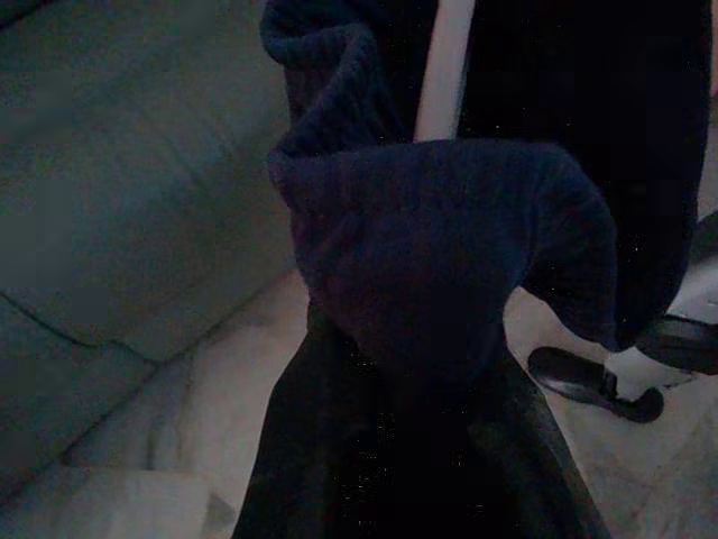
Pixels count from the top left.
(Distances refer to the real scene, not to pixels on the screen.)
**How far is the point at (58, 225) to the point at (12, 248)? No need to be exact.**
approx. 41 mm

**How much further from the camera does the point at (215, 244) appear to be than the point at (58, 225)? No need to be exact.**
approx. 94 mm

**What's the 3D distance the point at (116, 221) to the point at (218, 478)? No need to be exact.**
approx. 434 mm

